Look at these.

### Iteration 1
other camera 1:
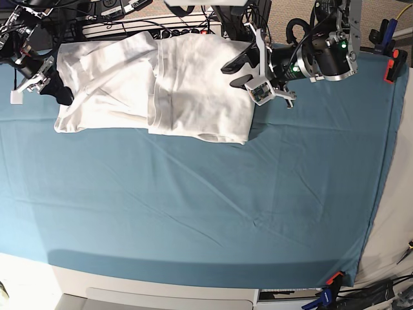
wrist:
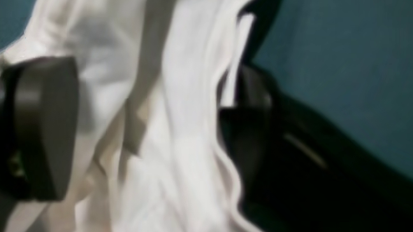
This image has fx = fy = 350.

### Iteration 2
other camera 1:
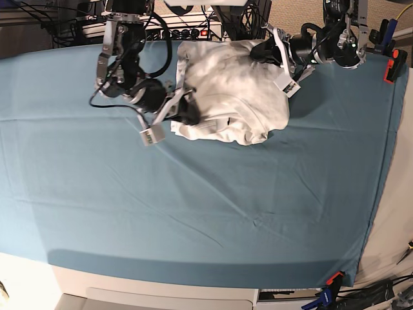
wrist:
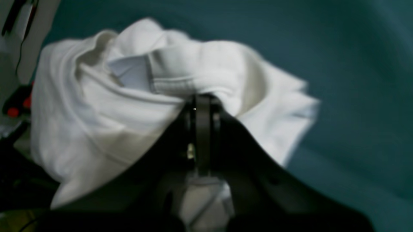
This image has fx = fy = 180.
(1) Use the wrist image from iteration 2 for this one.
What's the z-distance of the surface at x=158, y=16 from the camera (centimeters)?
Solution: ~20.1 centimeters
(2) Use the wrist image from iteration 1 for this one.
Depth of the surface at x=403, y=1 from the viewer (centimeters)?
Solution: ~9.7 centimeters
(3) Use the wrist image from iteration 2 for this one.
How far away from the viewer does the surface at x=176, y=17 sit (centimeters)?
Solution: ~18.9 centimeters
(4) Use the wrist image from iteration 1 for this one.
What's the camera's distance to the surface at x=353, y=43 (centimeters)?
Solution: ~10.5 centimeters
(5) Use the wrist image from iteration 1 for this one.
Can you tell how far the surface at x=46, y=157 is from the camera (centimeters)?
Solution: ~7.9 centimeters
